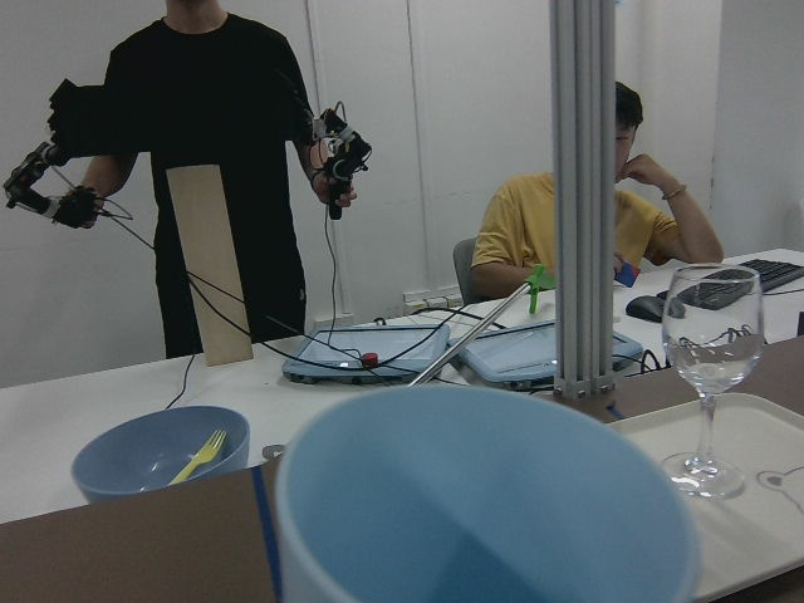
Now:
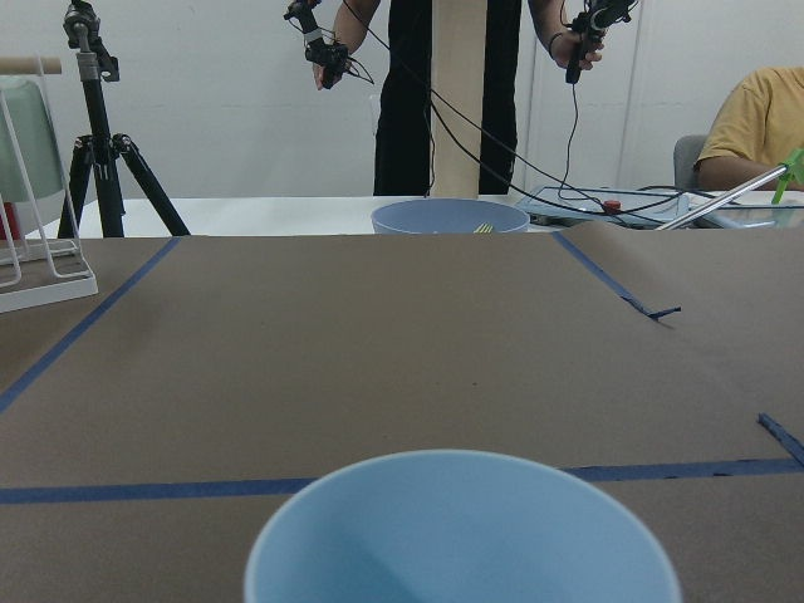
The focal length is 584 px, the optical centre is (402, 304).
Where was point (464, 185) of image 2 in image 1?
[234, 345]
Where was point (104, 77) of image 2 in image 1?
out of view
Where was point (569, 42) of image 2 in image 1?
[324, 183]
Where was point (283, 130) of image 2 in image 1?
[72, 268]
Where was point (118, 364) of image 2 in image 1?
out of view
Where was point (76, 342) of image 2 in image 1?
out of view
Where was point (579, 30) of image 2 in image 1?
[329, 175]
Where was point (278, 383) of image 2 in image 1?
out of view
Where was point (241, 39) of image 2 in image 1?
hidden
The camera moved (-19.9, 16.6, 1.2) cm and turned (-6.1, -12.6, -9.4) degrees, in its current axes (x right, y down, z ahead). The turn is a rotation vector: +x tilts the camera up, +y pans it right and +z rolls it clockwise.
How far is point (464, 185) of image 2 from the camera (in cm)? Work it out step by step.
Match in image 1: (234, 345)
Lens distortion: small
Corrected for the turn = (234, 345) rotated by (6.1, 12.6, 9.4) degrees = (367, 266)
Shift in x = 367 - 464 = -97 px
Pixels from centre = 367 - 402 = -35 px
Depth = (focal length * move right - pixels from centre * move ahead) / shift = (584 * (-19.9) - (-35) * 1.2) / (-97) = (-11621.6 - (-42)) / (-97) = -11579.6 / (-97) = 119.4 cm
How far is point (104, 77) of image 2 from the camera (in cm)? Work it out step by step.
Match in image 1: out of view, so can't triangulate
Depth by eye: about 75.9 cm
